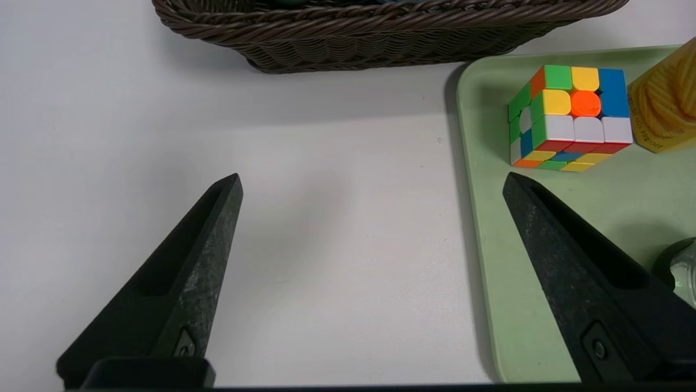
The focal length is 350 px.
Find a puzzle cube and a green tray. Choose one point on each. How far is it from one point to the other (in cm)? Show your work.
Puzzle cube: at (569, 120), depth ~ 22.9 cm
Green tray: at (632, 195), depth ~ 27.2 cm
Difference across the image ~ 9.2 cm
Depth difference = 27.2 - 22.9 = 4.3 cm
Total distance = sqrt(difference across the image**2 + depth difference**2) = sqrt(9.2**2 + 4.3**2) = 10.2 cm
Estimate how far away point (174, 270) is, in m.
0.079
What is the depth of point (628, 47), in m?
0.304
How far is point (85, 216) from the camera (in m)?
0.284
